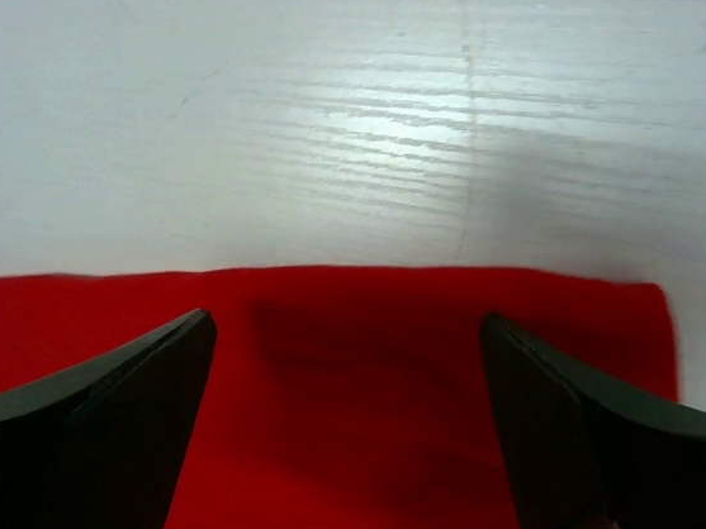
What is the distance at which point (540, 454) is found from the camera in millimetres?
99

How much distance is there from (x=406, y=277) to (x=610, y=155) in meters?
0.07

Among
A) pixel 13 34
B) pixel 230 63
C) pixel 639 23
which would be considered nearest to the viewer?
pixel 639 23

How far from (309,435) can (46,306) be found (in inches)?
4.69

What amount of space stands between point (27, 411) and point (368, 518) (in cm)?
13.0

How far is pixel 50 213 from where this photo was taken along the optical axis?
0.646 feet

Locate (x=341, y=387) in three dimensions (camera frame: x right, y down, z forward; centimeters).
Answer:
(-0.4, 4.2, 17.0)

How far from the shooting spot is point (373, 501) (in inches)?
6.70

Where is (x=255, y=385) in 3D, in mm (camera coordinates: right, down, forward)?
(-35, 43, 178)

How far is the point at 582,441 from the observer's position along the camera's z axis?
8.0cm

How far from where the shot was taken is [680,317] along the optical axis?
141mm

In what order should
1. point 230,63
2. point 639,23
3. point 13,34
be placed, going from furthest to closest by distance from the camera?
1. point 13,34
2. point 230,63
3. point 639,23

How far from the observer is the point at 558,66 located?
13.9 cm

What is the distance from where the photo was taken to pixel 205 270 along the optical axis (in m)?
0.18

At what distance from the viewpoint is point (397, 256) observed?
0.16 m

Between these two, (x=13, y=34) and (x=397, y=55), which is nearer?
(x=397, y=55)

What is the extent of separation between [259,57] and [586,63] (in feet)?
0.33

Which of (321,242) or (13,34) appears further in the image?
(13,34)

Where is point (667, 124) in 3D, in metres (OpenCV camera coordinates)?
(0.087, -0.039, 0.134)

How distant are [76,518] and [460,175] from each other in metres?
0.13

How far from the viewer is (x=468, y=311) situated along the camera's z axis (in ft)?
0.51

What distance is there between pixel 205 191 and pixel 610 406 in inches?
5.68

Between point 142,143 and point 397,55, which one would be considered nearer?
point 397,55
